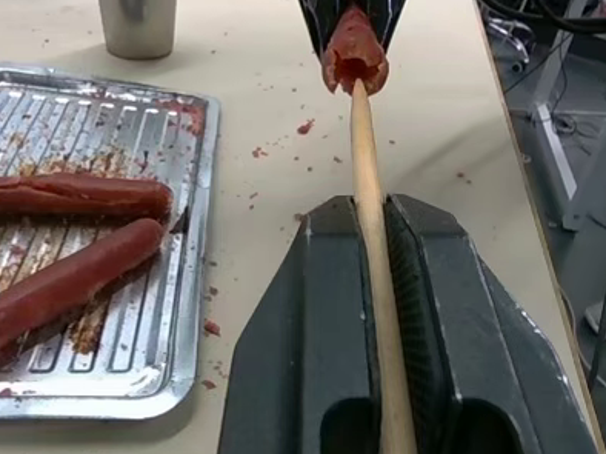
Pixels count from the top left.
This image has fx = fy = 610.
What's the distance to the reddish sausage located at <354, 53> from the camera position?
0.147 meters.
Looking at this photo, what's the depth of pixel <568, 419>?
0.061 meters.
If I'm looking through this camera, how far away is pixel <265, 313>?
0.072 meters.
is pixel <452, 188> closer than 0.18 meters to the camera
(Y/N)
N.
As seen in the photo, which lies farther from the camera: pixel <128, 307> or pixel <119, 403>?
Pixel <128, 307>.
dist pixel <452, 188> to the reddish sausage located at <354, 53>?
0.192 meters.
